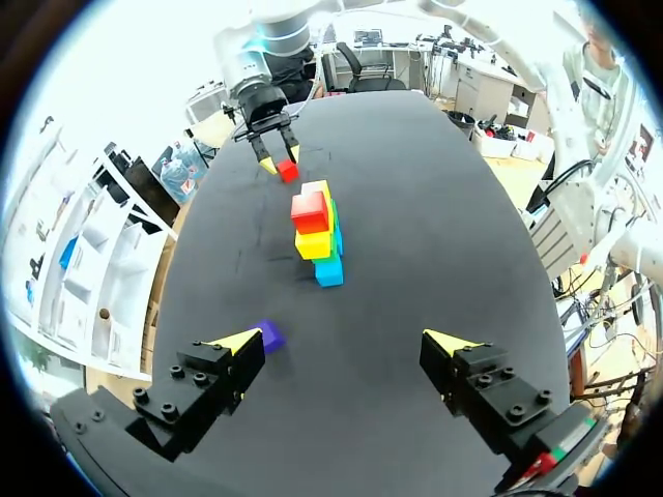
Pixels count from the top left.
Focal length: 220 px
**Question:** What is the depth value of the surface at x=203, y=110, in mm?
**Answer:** 2097 millimeters

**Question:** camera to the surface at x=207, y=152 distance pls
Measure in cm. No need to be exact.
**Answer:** 149 centimeters

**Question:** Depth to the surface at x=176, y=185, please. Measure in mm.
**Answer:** 1540 millimeters

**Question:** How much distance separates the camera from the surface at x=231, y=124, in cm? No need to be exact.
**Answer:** 126 centimeters

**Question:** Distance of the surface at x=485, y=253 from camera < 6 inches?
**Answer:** No

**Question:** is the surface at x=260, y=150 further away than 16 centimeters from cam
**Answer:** Yes

